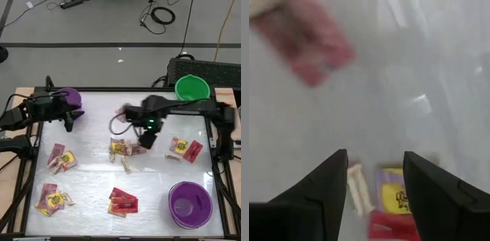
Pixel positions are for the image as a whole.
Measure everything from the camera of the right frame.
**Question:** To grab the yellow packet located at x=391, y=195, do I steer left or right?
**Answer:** right

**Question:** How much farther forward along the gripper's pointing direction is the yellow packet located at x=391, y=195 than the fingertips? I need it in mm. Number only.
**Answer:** 117

